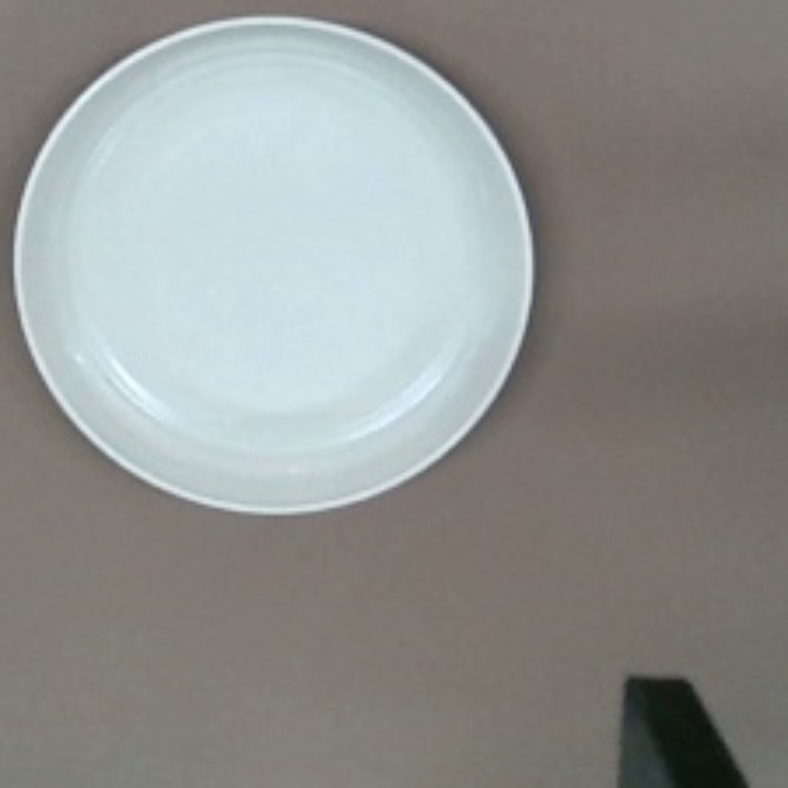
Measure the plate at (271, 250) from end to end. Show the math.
Real span ~ 19.8 cm
Edges: (15, 266), (530, 266)
Apparent span = 530 - 15 = 515 px
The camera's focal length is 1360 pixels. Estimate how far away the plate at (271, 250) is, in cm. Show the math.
Depth = focal length * real span / apparent span = 1360 * 19.8 / 515 = 52.3 cm
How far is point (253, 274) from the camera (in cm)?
54.0
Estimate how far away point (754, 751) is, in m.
0.60
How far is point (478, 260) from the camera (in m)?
0.53
